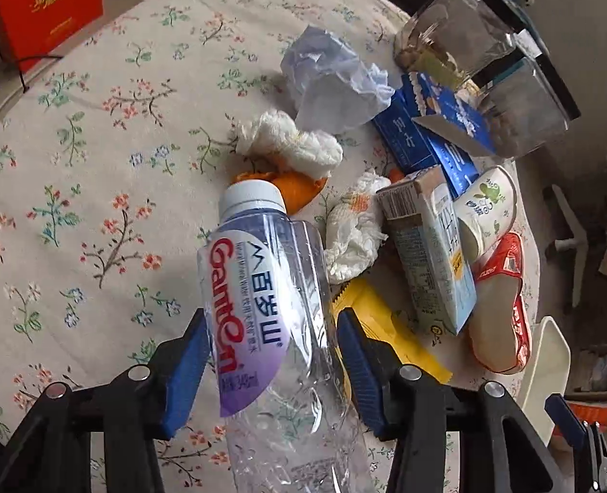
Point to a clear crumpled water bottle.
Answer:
(266, 309)

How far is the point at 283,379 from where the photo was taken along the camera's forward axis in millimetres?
93

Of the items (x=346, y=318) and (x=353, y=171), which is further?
(x=353, y=171)

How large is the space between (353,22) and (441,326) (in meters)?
0.346

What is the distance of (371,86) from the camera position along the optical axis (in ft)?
0.567

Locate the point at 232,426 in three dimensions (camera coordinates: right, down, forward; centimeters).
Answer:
(-2.4, 6.4, 8.9)

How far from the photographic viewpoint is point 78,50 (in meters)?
0.157

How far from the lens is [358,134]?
24.2 centimetres

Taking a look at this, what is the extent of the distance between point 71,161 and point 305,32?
0.196 meters

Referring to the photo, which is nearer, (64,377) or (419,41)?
(64,377)

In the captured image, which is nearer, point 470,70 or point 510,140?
point 470,70

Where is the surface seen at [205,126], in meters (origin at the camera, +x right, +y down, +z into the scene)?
(-0.068, -0.085, 0.189)

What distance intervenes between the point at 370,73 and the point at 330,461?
220mm

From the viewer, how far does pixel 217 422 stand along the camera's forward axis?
151 mm

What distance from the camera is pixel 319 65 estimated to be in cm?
19.9

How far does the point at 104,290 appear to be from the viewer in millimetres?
142

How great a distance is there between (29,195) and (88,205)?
0.049m

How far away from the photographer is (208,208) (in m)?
0.178
